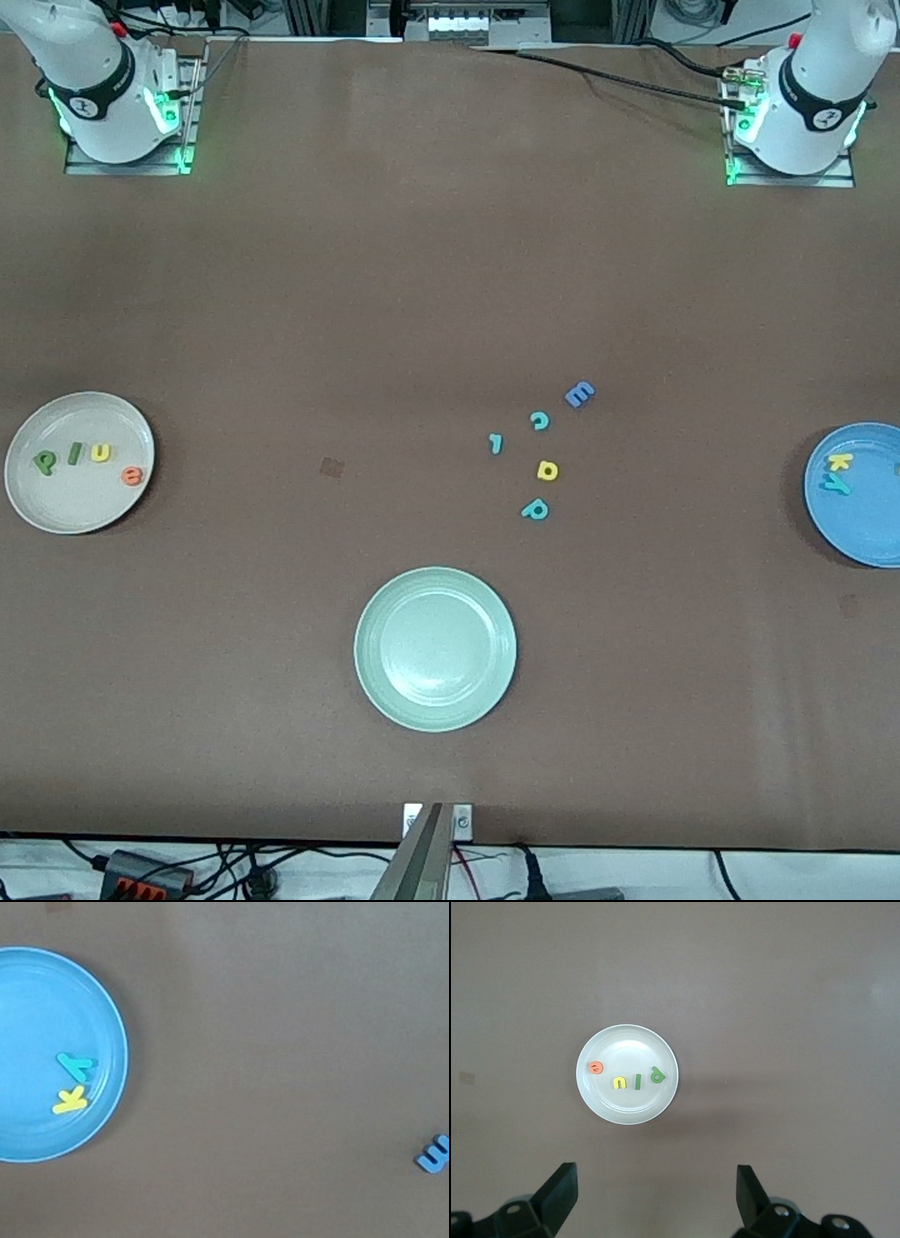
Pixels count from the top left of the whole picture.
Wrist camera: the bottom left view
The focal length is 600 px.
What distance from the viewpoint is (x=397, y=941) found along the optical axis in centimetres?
59.0

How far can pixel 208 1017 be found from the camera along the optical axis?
57.3 cm

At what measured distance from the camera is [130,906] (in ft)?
1.798

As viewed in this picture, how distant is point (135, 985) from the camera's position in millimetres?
558

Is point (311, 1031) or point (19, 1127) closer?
point (19, 1127)

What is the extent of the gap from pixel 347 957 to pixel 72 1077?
28.3 centimetres

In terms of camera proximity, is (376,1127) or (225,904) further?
(376,1127)

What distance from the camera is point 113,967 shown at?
1.815ft

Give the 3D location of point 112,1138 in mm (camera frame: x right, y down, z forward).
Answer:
(-109, 66, 574)

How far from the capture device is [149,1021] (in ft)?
1.853

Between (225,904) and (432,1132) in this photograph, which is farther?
(432,1132)

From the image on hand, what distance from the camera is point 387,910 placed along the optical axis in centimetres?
58.5

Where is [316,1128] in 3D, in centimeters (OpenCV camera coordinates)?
(8.7, 5.7, 60.2)

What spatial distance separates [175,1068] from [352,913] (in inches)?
8.61

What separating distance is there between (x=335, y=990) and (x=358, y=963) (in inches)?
1.32

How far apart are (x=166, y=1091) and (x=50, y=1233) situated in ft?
0.601

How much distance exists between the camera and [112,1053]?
0.553m
